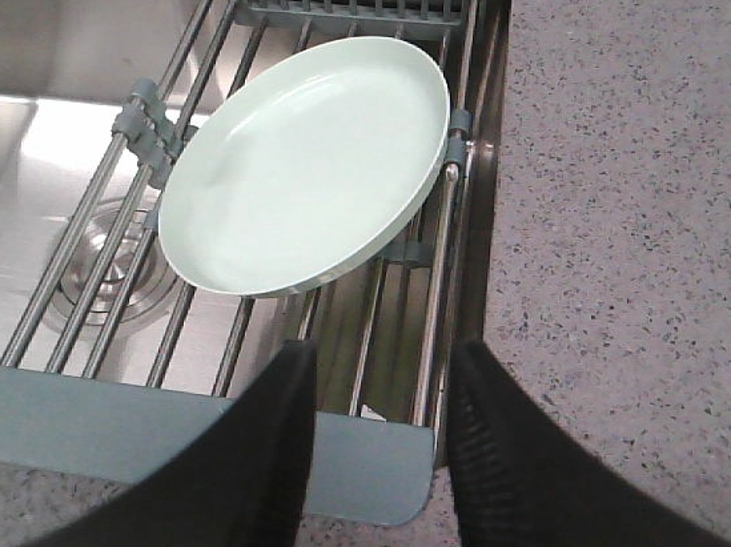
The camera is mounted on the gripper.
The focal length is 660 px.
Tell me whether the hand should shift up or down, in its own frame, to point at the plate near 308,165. In the gripper's own frame, the vertical direction toward the plate near 308,165 is down.
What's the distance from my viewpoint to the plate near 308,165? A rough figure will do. 38 cm, roughly.
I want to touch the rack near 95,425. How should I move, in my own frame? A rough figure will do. The fingertips need to go 11 cm left, 9 cm down and 10 cm forward.
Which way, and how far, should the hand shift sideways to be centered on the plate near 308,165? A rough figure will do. For the plate near 308,165: 4 cm left.
